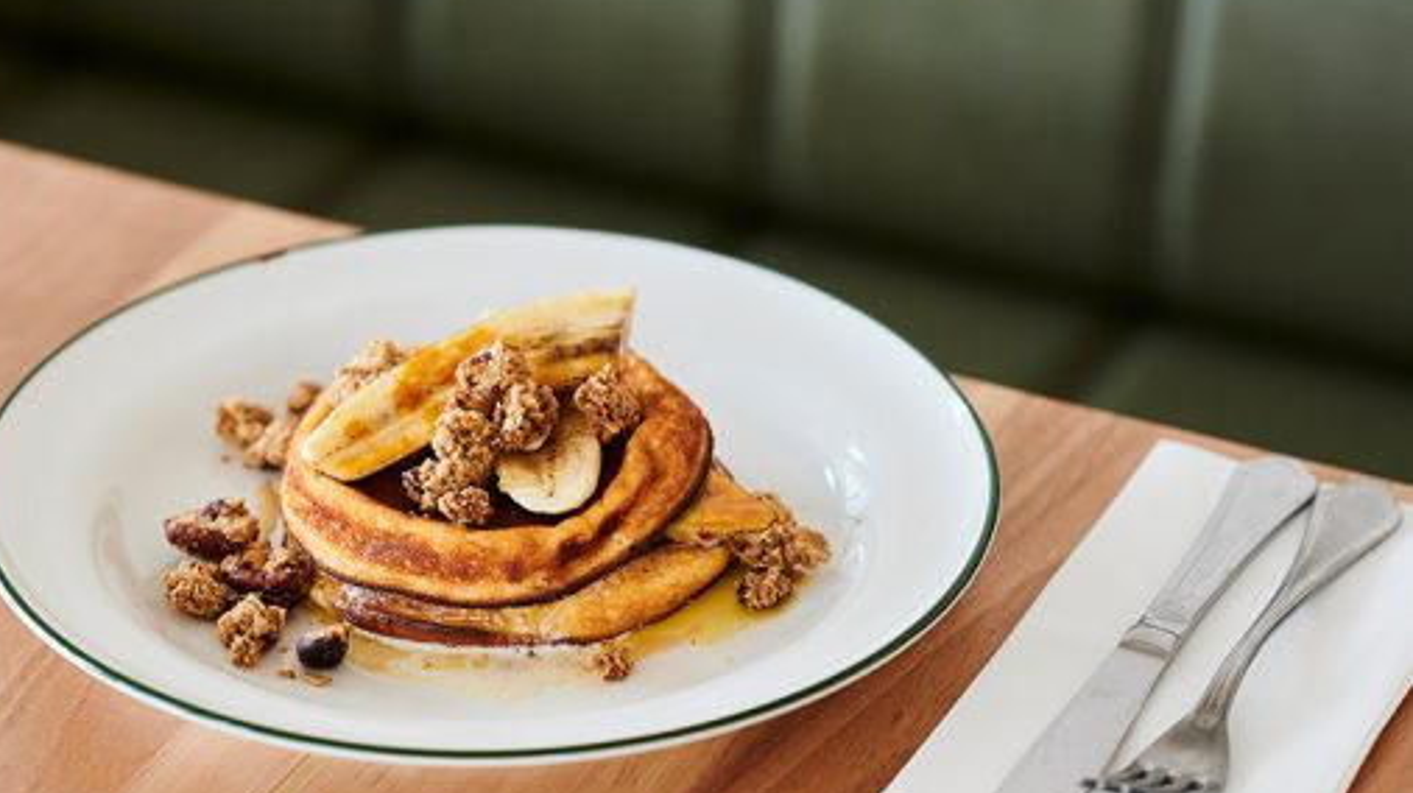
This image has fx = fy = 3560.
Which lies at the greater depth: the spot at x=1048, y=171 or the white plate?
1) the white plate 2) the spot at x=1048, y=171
2
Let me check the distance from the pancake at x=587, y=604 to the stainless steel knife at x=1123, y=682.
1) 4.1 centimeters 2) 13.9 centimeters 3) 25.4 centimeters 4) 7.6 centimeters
2
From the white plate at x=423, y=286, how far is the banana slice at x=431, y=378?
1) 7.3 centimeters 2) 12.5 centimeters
2
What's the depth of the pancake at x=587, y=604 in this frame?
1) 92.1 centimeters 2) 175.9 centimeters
1
